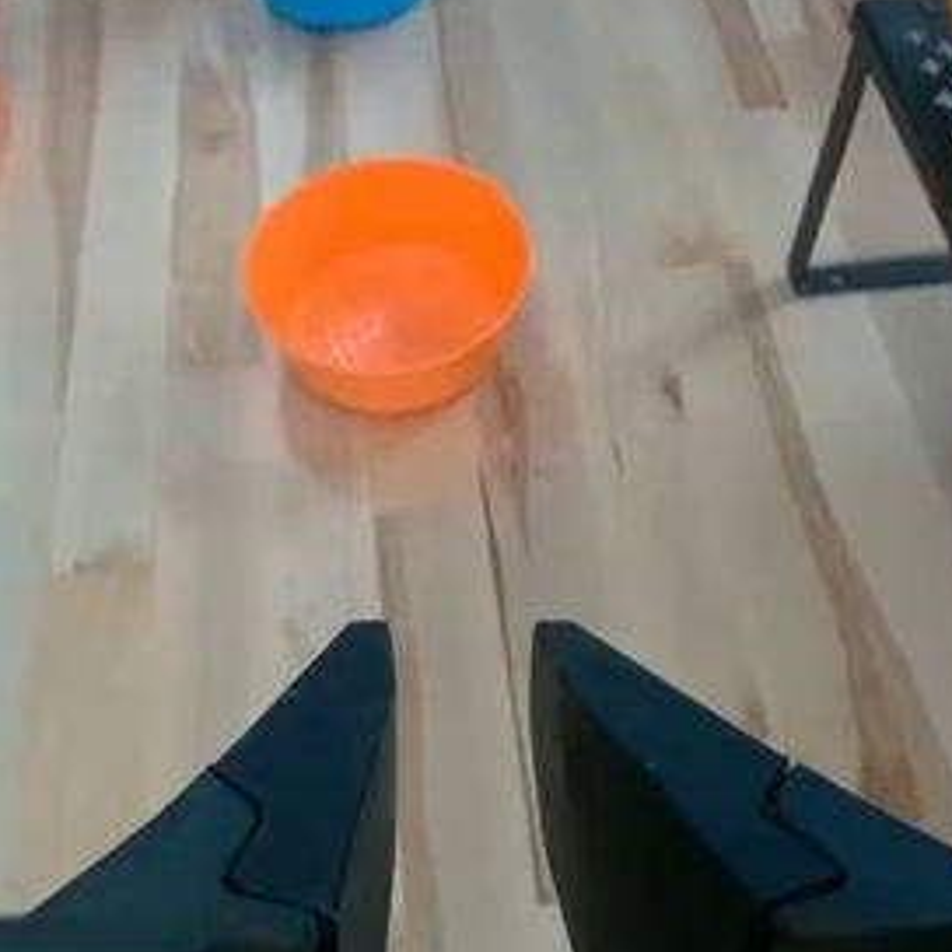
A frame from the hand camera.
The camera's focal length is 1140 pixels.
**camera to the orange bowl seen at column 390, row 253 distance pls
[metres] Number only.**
0.512

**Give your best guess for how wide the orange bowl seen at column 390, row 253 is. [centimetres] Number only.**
11.6

